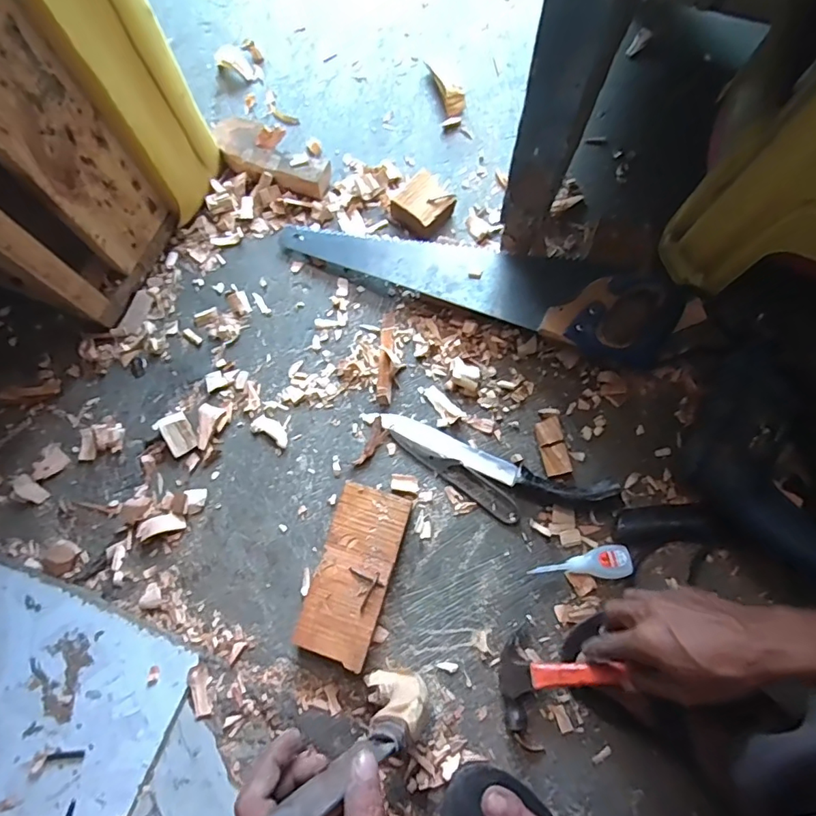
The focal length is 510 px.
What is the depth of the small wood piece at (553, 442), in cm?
58.6
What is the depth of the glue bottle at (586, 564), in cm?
55.5
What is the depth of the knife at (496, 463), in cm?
58.1
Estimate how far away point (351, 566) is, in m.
0.536
